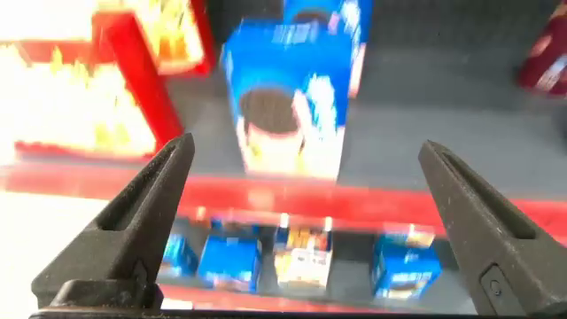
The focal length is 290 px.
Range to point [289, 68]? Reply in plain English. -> I'd say 0.215 m.
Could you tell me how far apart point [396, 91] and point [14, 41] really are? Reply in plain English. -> About 0.394 m apart.
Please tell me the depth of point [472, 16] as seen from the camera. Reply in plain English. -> I'd estimate 0.408 m.
